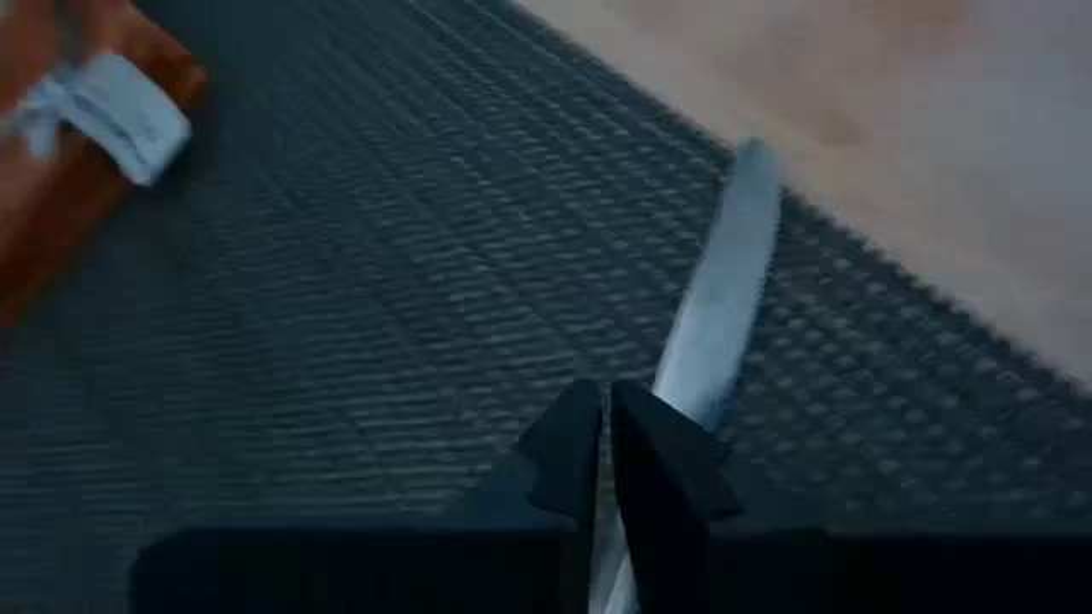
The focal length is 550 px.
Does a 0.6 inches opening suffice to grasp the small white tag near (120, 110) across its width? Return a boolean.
false
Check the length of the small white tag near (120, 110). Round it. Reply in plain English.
close to 2 inches
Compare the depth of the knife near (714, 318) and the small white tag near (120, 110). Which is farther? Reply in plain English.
The small white tag is the farther one.
